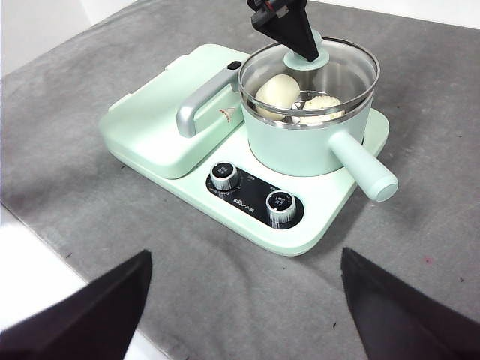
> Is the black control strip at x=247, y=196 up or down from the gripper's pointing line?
down
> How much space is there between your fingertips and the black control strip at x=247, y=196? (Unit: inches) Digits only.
11.1
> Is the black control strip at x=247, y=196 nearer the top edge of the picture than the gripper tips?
yes
